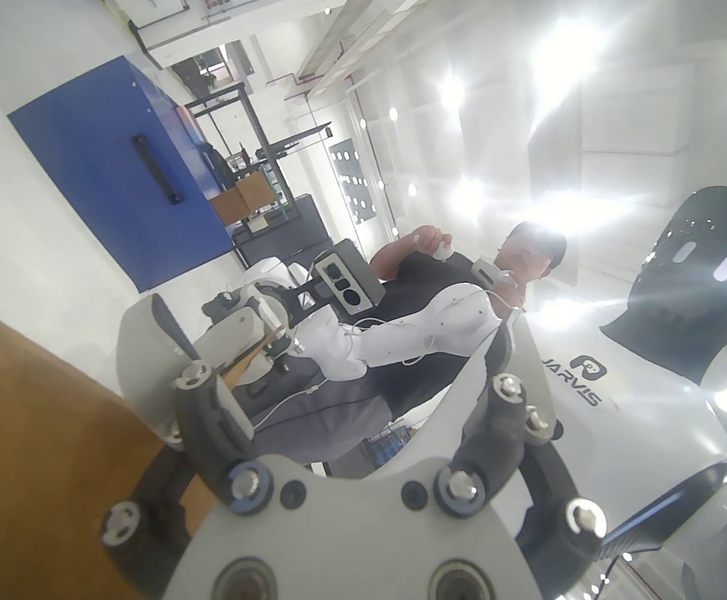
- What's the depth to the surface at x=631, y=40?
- 2979 millimeters, roughly.
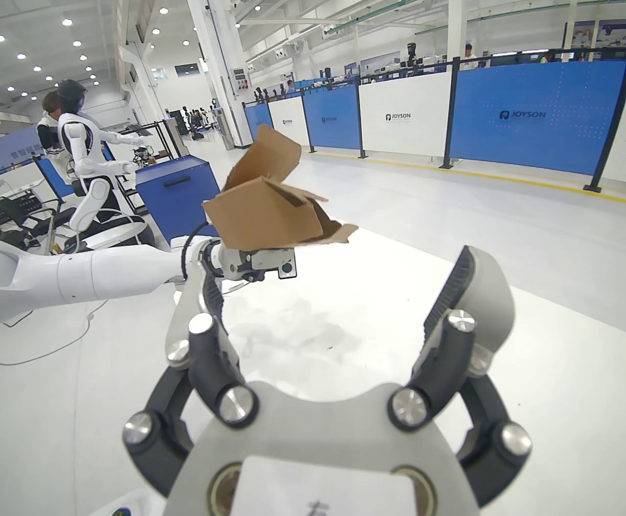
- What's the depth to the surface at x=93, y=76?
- 4626 millimeters, roughly.
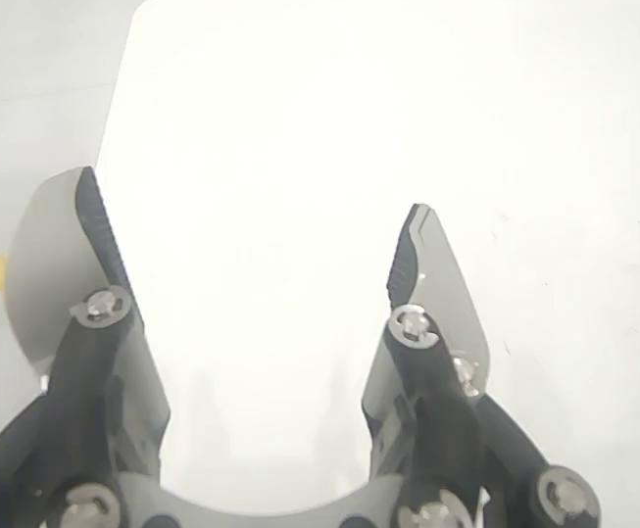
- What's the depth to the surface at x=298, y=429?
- 263 millimeters, roughly.
